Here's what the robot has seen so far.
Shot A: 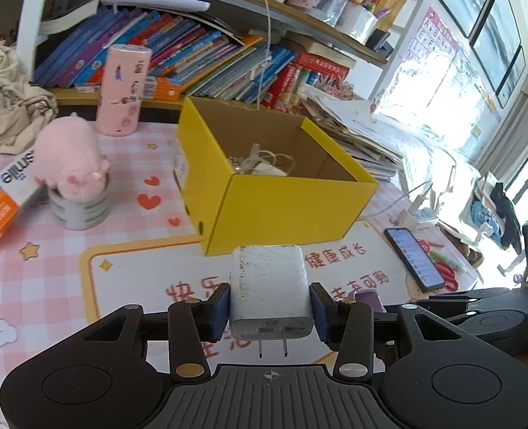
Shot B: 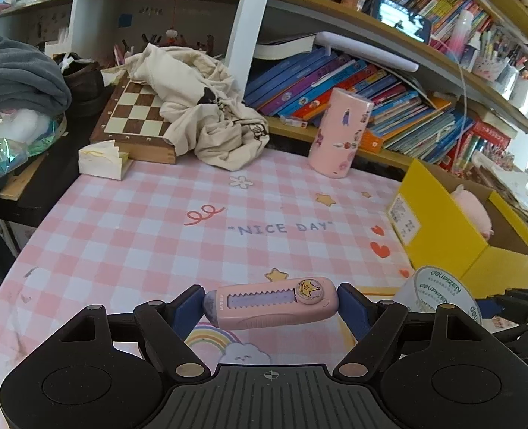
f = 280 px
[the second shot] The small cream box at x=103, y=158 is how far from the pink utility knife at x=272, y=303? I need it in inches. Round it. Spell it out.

thirteen inches

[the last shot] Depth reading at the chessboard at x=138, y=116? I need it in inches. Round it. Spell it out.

sixteen inches

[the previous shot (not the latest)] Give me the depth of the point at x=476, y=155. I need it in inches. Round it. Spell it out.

one hundred one inches

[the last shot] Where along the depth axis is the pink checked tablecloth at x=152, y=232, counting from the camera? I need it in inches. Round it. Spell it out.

twelve inches

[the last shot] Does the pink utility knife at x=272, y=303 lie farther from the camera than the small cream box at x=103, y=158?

no

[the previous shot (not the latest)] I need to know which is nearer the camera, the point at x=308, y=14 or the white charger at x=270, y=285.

the white charger at x=270, y=285

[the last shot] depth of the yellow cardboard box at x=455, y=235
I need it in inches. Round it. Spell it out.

twelve inches

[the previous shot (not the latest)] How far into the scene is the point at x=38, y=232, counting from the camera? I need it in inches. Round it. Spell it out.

ten inches

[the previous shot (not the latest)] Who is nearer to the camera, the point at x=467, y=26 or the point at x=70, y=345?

the point at x=70, y=345

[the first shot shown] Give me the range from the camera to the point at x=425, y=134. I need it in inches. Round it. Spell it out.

sixty-six inches

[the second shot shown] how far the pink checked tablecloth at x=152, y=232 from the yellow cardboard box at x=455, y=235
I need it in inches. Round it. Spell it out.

fifteen inches

